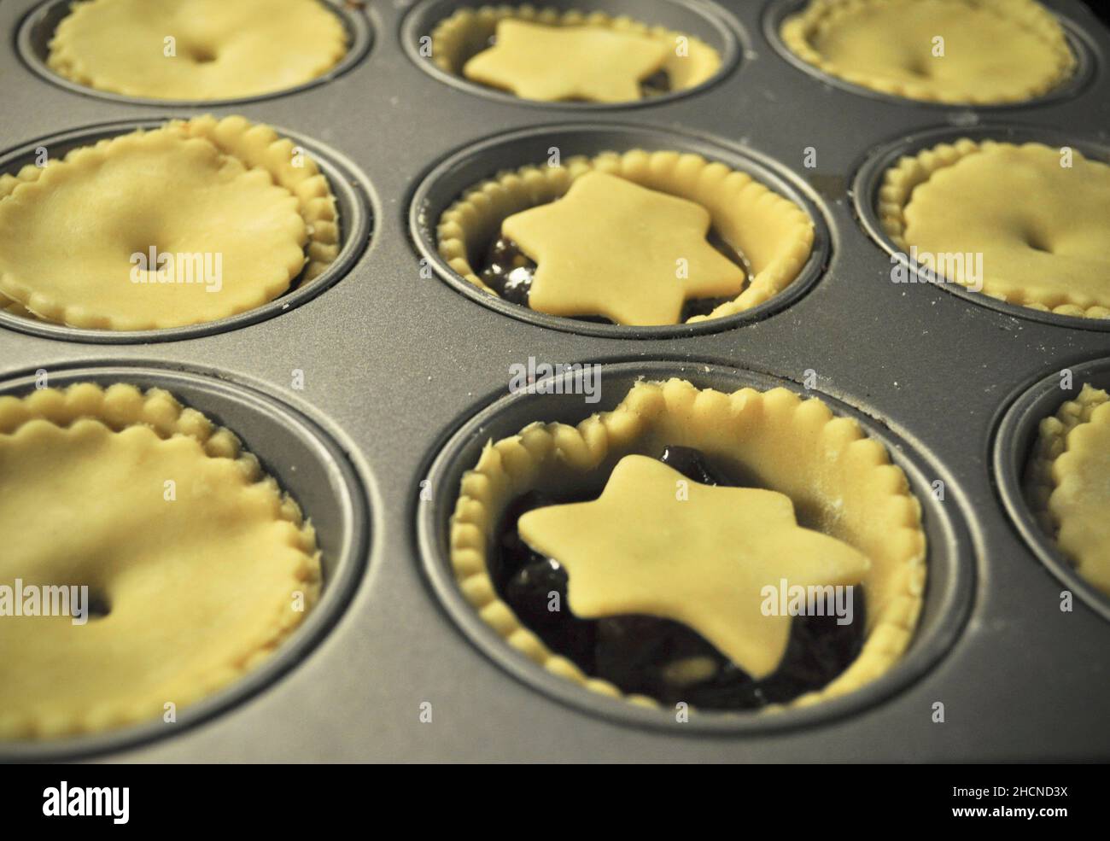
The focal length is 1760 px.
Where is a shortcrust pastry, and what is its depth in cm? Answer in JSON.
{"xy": [694, 546], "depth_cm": 23.4}
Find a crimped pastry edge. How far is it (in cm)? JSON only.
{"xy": [699, 418], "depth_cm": 24.9}
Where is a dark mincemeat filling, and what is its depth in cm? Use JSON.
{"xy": [655, 637], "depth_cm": 22.4}
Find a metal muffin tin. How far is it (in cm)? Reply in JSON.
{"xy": [588, 147], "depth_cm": 30.7}
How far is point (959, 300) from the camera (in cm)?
26.6
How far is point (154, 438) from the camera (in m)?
0.242
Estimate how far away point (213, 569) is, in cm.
22.9
